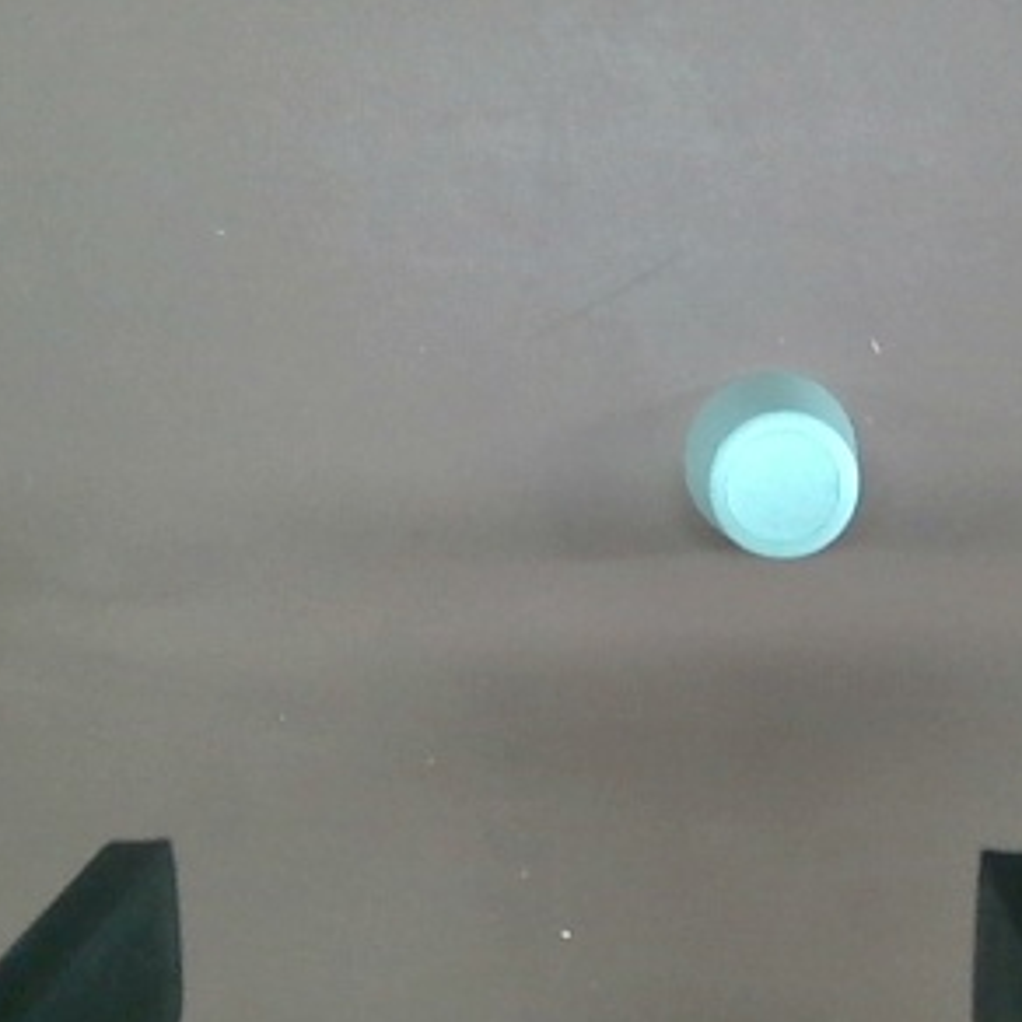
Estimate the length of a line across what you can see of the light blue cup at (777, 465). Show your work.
Real span ≈ 6.7 cm
Edges: (687, 465), (855, 465)
Span in pixels = 855 - 687 = 168 px
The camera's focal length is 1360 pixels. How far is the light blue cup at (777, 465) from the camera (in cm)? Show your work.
Distance = focal length · real span / span in pixels = 1360 · 6.7 / 168 = 54.2 cm
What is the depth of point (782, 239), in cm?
58.4
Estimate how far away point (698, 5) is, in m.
0.58
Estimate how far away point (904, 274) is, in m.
0.58
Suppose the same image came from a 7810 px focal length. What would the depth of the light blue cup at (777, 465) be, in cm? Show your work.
Distance = focal length · real span / span in pixels = 7810 · 6.7 / 168 = 311.5 cm
